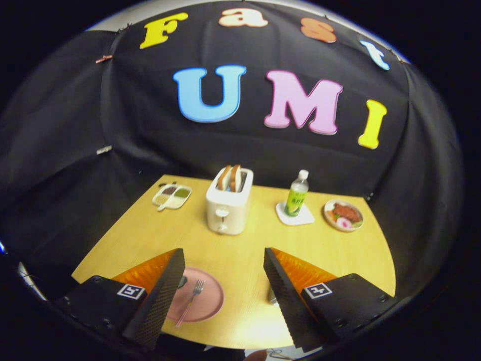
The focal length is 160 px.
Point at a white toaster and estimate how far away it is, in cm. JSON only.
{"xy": [228, 205], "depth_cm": 46.2}
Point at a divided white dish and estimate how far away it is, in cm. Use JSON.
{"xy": [172, 195], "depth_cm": 73.2}
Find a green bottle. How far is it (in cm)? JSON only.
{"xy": [297, 195], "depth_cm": 52.9}
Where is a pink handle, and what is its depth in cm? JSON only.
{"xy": [191, 301], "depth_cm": 30.6}
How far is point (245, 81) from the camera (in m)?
0.55
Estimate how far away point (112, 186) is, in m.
0.87
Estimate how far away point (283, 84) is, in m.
0.53
